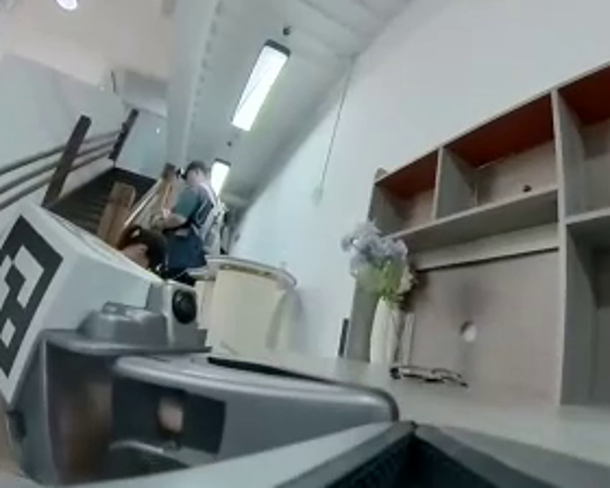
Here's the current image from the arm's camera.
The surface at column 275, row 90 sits 3.09 m from the camera.
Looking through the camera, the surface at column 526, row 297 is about 0.54 m away.
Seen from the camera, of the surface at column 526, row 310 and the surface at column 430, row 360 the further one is the surface at column 430, row 360.
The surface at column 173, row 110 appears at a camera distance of 3.44 m.
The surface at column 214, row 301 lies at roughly 1.57 m from the camera.
